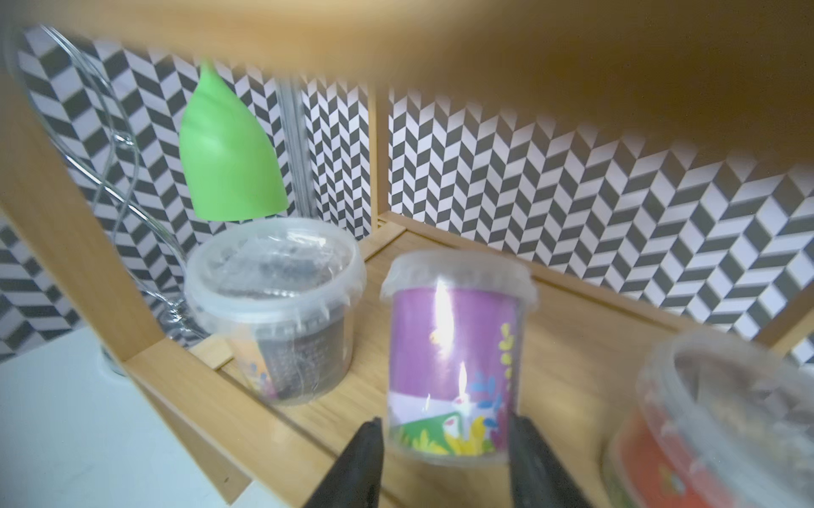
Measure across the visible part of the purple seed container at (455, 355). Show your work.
True size ≈ 4.7 cm
Edges: (390, 350), (520, 366)
Size in the image = √((520 − 390)² + (366 − 350)²) = 131 px
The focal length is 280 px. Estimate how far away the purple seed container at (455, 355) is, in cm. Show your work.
Distance from the camera = focal length × true size ÷ size in the image = 280 × 4.7 ÷ 131 = 10.0 cm
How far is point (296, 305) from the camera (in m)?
0.109
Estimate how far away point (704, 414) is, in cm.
9.1
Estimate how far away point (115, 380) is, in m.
0.311
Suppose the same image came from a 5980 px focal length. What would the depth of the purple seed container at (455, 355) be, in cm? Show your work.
Distance from the camera = focal length × true size ÷ size in the image = 5980 × 4.7 ÷ 131 = 214.5 cm
